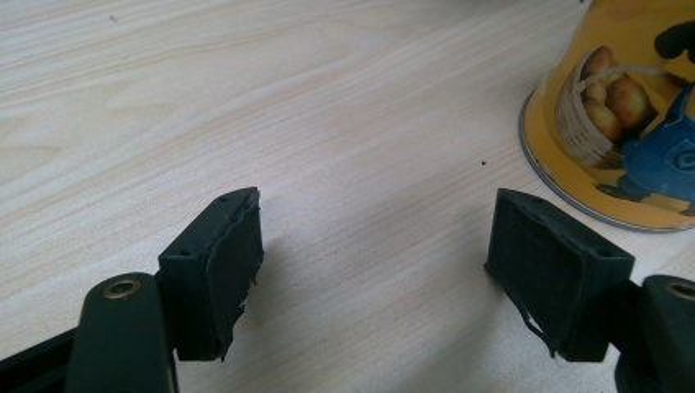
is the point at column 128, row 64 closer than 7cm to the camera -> no
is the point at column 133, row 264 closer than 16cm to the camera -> yes
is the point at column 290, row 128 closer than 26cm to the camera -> yes
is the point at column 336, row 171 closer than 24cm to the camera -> yes
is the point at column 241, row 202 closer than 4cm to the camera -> no
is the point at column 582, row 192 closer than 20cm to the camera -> yes
